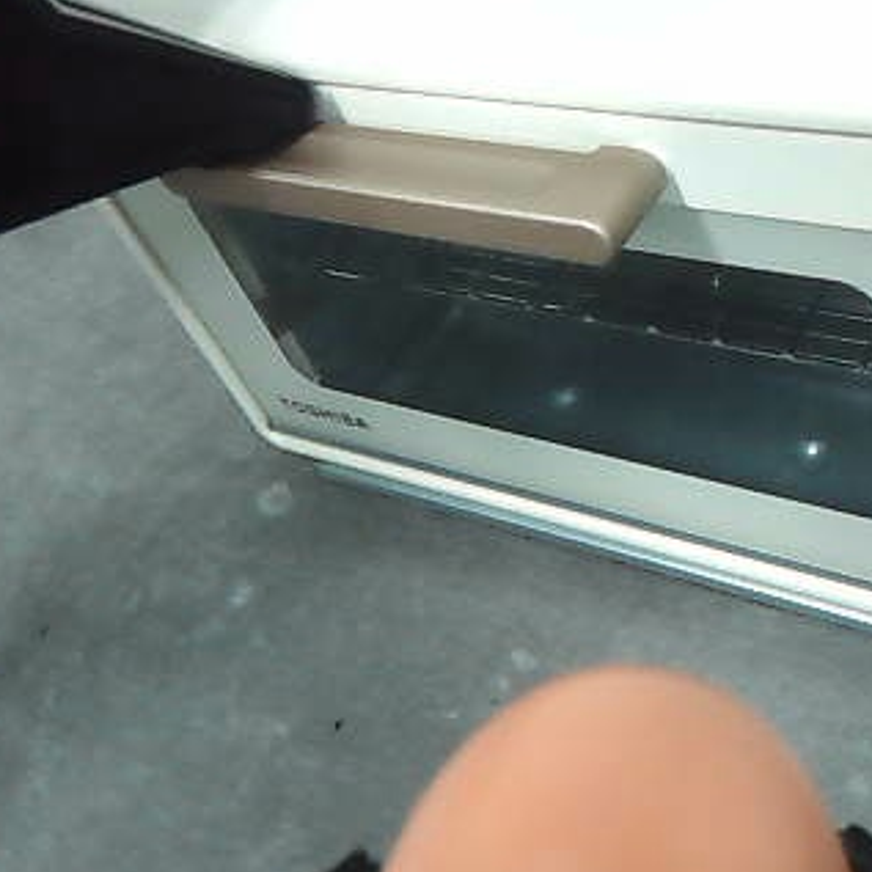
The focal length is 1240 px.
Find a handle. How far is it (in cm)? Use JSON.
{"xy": [482, 193], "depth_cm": 28.2}
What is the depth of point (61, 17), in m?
0.270
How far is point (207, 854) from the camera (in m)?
0.419
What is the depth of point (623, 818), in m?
0.095
